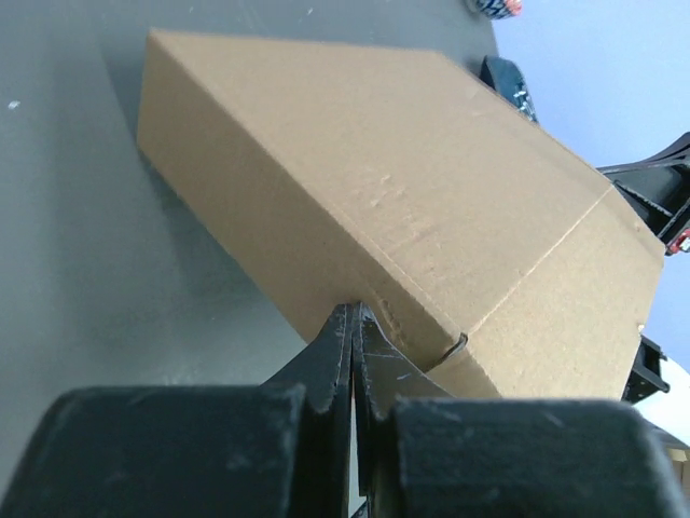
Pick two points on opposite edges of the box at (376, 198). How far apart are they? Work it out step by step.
Real size ≈ 28.3 cm
Endpoints: (140, 112), (651, 299)
Apparent size = √((651 − 140)² + (299 − 112)²) = 544 px
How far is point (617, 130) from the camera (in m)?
0.659
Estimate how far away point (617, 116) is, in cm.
65.5
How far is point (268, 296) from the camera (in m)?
0.178
